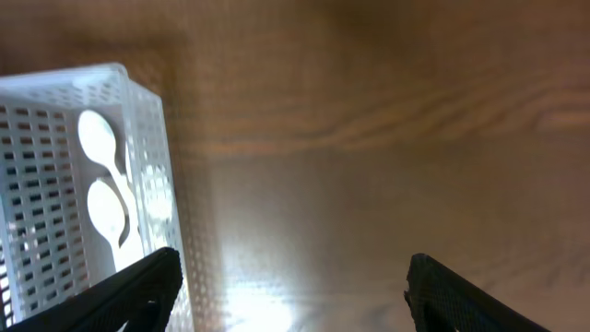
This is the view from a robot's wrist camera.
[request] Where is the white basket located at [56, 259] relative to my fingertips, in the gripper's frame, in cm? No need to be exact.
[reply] left: 23 / down: 14 / forward: 15
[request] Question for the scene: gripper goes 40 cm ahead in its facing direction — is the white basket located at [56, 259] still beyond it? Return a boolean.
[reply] false
